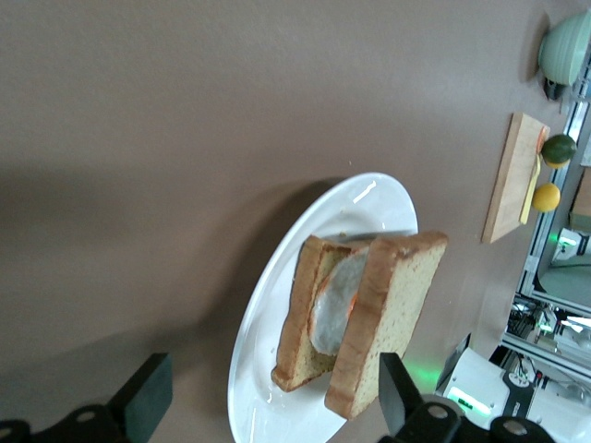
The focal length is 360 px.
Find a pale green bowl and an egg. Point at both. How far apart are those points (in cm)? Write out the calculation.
Pale green bowl: at (563, 50), depth: about 60.9 cm
Egg: at (337, 293), depth: about 23.7 cm
Offset in the image plane: about 55.1 cm
Depth offset = 60.9 - 23.7 = 37.2 cm
Straight-line distance = sqrt(offset in the image plane^2 + depth offset^2) = sqrt(55.1^2 + 37.2^2) = 66.5 cm
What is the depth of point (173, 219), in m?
0.172
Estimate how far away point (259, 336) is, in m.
0.214
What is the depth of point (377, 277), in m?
0.210
